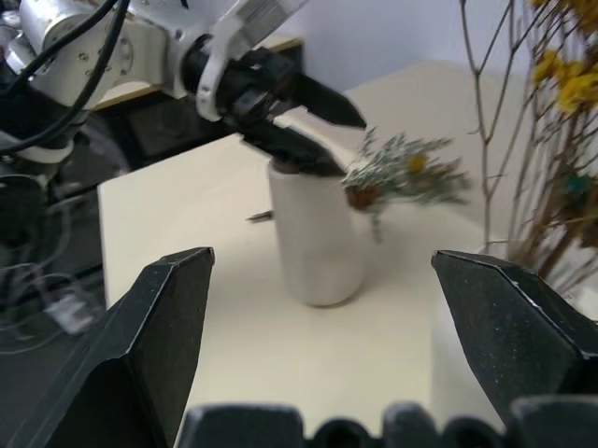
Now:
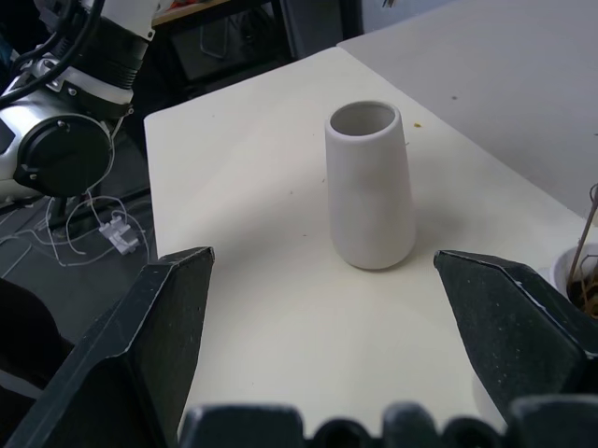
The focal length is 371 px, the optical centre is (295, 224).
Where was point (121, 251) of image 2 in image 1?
[73, 332]
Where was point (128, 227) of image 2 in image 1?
[81, 304]
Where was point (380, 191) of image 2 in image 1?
[325, 225]
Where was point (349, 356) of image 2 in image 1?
[310, 390]
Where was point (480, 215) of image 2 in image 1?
[422, 248]
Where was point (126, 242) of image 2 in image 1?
[79, 320]
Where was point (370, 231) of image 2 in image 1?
[320, 265]
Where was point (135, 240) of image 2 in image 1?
[90, 318]
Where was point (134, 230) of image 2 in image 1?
[88, 307]
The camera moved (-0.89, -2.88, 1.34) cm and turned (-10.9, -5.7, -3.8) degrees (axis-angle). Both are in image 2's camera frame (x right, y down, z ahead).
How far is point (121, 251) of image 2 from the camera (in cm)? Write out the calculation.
Match in image 1: (73, 332)
Lens distortion: small
With the camera's turn undone = (73, 332) rotated by (10.9, 5.7, 3.8) degrees = (123, 243)
Parallax in y = 243 - 251 = -8 px, too small to triangulate
Depth by eye: about 134.7 cm
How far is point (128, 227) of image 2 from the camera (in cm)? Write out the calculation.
Match in image 1: (81, 304)
Lens distortion: small
With the camera's turn undone = (81, 304) rotated by (10.9, 5.7, 3.8) degrees = (129, 218)
Parallax in y = 218 - 227 = -9 px, too small to triangulate
Depth by eye: about 136.9 cm
